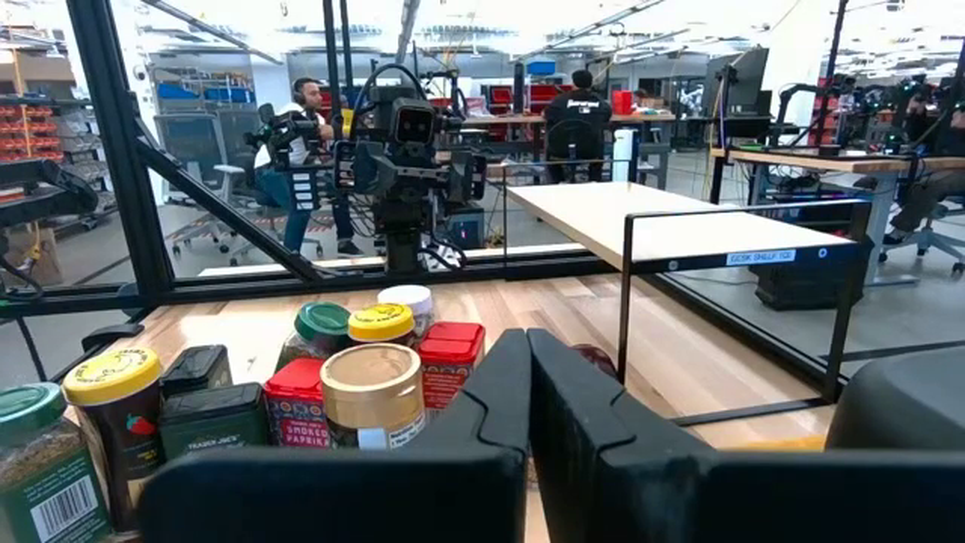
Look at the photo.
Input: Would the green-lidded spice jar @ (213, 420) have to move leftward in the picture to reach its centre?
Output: no
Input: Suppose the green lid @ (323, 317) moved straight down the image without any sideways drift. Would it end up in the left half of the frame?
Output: yes
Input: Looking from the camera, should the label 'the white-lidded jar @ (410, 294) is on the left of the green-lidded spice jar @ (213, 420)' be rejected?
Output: yes
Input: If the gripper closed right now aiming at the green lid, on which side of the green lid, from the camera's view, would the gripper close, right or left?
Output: right
